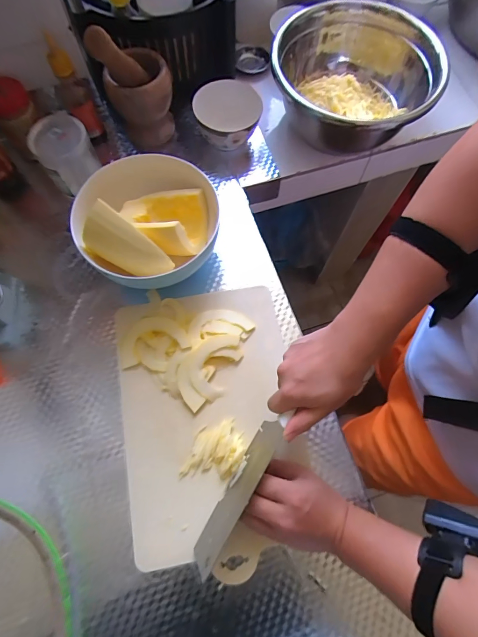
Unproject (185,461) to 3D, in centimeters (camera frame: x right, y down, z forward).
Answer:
(-7.0, 18.9, 43.5)

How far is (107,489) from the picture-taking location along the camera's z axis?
2.331 ft

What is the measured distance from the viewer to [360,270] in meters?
1.26

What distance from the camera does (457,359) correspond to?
40.8 cm

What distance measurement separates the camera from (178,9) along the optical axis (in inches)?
21.05

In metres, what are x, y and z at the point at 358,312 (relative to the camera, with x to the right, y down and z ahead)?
(0.122, -0.005, 0.344)

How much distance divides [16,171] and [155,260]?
0.34 meters

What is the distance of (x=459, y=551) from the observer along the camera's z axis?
0.967 ft

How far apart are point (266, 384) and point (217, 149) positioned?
430 millimetres

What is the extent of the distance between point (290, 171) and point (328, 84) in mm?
151

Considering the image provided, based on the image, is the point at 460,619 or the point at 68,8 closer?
the point at 460,619

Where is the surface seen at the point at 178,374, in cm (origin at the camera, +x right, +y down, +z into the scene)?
(-8.3, 7.9, 46.3)

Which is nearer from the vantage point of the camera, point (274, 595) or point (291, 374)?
point (291, 374)

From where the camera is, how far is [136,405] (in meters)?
0.46

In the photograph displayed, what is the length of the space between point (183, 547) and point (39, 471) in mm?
470

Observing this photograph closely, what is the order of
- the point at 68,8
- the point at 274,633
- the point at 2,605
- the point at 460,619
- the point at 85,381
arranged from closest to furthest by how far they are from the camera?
the point at 460,619
the point at 2,605
the point at 68,8
the point at 274,633
the point at 85,381

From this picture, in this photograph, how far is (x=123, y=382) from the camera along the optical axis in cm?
47.0

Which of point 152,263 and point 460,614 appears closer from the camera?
point 460,614

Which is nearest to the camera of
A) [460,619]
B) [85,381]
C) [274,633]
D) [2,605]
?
[460,619]

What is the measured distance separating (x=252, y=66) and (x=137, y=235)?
481 mm

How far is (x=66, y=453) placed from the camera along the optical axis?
731 millimetres

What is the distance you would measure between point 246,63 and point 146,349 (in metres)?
0.59

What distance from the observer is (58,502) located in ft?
2.22
